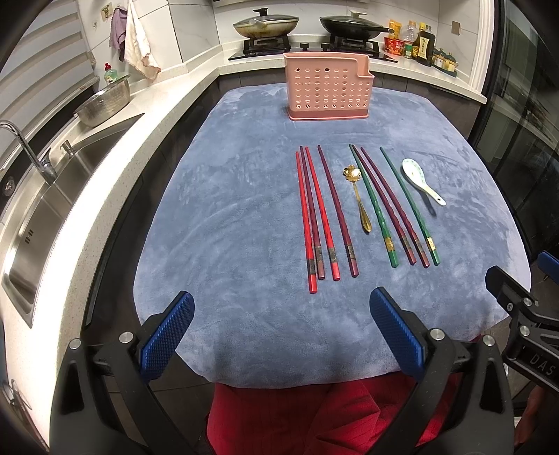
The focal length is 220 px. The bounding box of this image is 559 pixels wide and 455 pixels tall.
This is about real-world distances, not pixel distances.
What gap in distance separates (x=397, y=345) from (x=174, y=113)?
1.907 ft

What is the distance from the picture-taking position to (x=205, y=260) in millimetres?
264

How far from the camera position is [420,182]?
0.294 m

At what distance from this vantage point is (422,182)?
0.293 m

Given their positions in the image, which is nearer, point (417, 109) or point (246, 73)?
point (417, 109)

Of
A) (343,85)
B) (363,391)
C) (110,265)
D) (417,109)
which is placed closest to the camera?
(363,391)

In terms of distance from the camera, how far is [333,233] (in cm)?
27.0

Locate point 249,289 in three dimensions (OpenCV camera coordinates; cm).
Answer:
(-3.6, 7.2, 23.9)

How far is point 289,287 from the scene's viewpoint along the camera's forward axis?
23.6 cm

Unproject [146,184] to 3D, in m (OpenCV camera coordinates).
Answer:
(-0.275, -0.087, 0.376)

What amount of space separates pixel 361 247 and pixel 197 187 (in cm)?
27.2

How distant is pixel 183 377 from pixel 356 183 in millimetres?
764

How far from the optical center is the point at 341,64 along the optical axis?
31.3cm

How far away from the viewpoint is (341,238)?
265 millimetres

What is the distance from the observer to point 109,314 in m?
0.245

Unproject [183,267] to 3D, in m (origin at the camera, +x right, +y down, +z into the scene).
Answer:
(-0.129, 0.053, 0.262)

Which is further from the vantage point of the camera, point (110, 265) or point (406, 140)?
point (406, 140)

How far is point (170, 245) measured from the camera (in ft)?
0.922

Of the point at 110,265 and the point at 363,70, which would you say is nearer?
the point at 110,265

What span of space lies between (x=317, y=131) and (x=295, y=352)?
38.6cm

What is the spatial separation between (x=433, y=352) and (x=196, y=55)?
1.160 metres

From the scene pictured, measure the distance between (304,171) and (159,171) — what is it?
329mm

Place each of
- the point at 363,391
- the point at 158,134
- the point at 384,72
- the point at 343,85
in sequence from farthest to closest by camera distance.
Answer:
the point at 384,72, the point at 158,134, the point at 343,85, the point at 363,391
